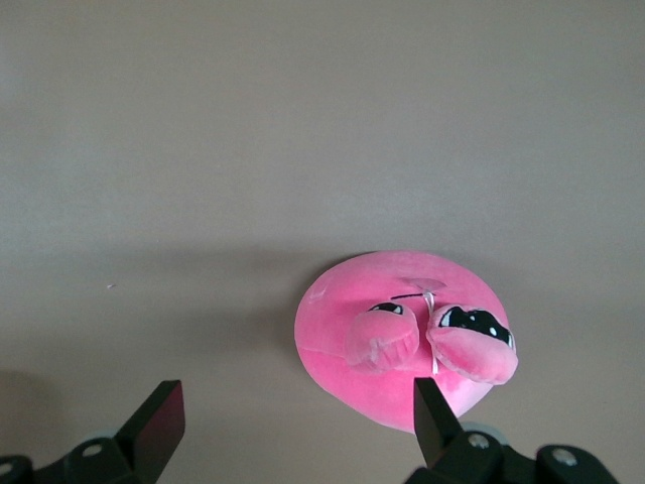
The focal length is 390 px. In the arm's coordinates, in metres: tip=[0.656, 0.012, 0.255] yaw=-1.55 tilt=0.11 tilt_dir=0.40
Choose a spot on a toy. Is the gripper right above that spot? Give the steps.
Toy: pixel (403, 339)
Spot straight below the gripper: (317, 311)
Gap right in the image ≈ 0.055 m
Gap up in the image ≈ 0.001 m
Image right, in the arm's axes = (cos(yaw), sin(yaw)) = (cos(-1.55), sin(-1.55)) = (0.021, -1.000)
Image up, in the arm's axes = (-sin(yaw), cos(yaw)) = (1.000, 0.021)
Move = gap right × image right + gap up × image up = 0.055 × (0.021, -1.000) + 0.001 × (1.000, 0.021) = (0.002, -0.055) m
Goal = tip + move = (0.656, 0.012) + (0.002, -0.055) = (0.658, -0.043) m
Length of the move = √(0.002² + (-0.055)²) = 0.055 m
Lined up (within 0.02 m)? 0.055 ≥ 0.02, so no
